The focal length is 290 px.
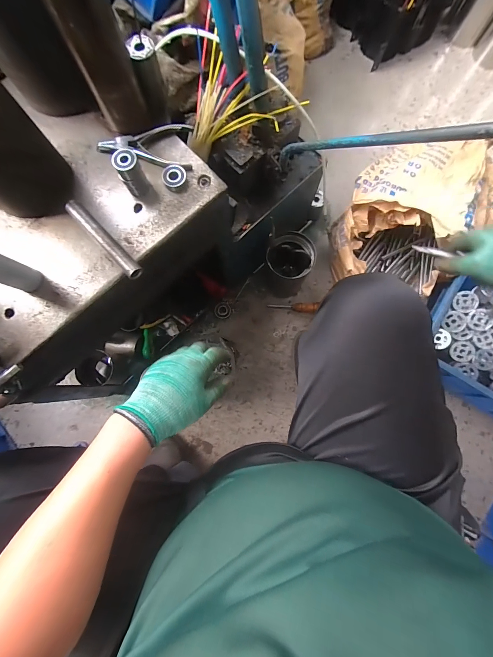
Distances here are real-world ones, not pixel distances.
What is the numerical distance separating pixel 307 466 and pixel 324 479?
27mm

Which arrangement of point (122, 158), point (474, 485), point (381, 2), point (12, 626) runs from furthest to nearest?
point (381, 2), point (474, 485), point (122, 158), point (12, 626)

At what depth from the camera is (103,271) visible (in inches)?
15.84

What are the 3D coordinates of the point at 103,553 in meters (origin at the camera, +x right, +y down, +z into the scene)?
(-0.152, 0.238, 0.308)

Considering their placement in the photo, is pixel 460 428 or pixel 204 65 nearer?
pixel 204 65

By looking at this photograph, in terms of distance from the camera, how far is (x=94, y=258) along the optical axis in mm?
405

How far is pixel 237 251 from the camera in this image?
0.773m

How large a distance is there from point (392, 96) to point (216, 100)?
0.821 meters

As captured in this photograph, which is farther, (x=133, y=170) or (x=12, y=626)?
(x=133, y=170)

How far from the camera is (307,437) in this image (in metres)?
0.409

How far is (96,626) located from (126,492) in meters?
0.182

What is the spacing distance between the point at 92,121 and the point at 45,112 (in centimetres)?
6.2

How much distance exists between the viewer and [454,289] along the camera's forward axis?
70.6cm

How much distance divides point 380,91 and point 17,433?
1522 mm

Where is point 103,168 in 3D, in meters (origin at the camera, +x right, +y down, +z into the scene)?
(-0.210, -0.235, 0.428)

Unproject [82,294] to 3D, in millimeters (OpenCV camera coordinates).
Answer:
(-226, -46, 399)

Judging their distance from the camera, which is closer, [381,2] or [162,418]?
[162,418]

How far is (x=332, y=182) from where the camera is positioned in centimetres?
90.9

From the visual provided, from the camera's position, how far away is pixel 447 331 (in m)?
0.719

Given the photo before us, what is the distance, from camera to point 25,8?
332 millimetres

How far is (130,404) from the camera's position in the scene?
340mm

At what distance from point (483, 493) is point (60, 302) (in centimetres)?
105.1

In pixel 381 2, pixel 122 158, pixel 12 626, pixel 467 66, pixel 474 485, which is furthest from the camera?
pixel 467 66
